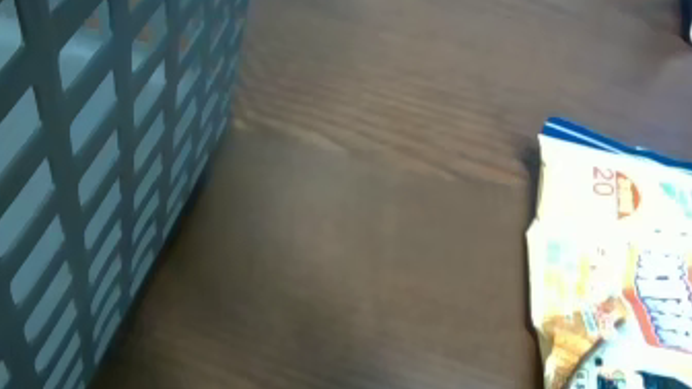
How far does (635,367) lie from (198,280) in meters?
0.224

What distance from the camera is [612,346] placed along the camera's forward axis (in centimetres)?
33.7

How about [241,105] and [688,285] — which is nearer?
[688,285]

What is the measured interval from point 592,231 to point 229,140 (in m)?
0.226

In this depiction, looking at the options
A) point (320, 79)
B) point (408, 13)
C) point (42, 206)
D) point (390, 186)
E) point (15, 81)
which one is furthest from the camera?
point (408, 13)

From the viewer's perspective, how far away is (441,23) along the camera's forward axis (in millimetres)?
558

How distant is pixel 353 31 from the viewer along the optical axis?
534 millimetres

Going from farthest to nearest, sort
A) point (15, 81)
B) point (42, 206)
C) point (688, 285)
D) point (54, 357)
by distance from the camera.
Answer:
point (688, 285), point (54, 357), point (42, 206), point (15, 81)

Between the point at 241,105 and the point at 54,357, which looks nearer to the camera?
the point at 54,357

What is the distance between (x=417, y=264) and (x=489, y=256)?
4.5cm

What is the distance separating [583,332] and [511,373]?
43 mm

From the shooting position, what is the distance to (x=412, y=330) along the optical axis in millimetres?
371

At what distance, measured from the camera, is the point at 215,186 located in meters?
0.413

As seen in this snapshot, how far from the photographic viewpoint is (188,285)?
1.195 ft

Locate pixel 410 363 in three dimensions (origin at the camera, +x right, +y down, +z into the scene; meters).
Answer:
(0.034, 0.090, 0.357)

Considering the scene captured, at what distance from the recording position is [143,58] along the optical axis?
0.207 metres

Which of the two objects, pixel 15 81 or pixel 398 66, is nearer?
pixel 15 81

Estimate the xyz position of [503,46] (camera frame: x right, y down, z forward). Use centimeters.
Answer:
(11.9, -11.3, 55.1)

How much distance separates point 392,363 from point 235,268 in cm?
10.2

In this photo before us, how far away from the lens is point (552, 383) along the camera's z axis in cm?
33.9

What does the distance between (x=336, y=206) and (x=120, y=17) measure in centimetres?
25.3

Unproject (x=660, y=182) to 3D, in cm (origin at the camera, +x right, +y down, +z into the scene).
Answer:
(18.0, -0.6, 41.7)

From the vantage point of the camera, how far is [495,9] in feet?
1.905
